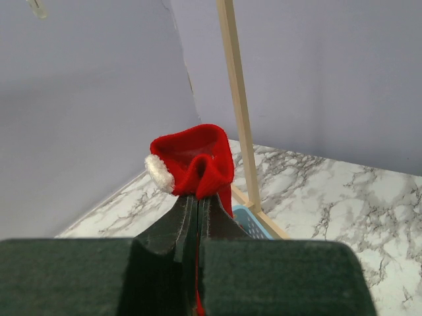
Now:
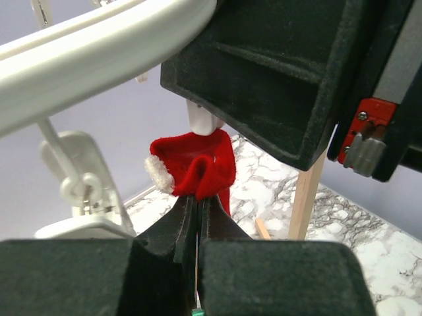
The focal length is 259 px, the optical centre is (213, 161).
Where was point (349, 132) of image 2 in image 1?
moved
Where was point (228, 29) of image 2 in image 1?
out of view
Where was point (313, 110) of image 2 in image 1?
out of view
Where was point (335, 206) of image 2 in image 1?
[286, 158]
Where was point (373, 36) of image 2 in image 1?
out of view
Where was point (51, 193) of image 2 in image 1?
[32, 191]
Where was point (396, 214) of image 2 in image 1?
[334, 151]
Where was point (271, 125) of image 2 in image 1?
moved
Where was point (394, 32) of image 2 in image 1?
out of view
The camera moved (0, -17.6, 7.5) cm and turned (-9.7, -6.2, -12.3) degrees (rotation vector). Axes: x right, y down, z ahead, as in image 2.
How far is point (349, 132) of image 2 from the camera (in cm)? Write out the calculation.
Match in image 1: it moved, so can't triangulate
Depth by eye ≈ 6.9 cm
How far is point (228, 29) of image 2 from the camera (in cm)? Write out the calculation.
Match in image 1: out of view, so can't triangulate
Depth by eye ≈ 8.7 cm
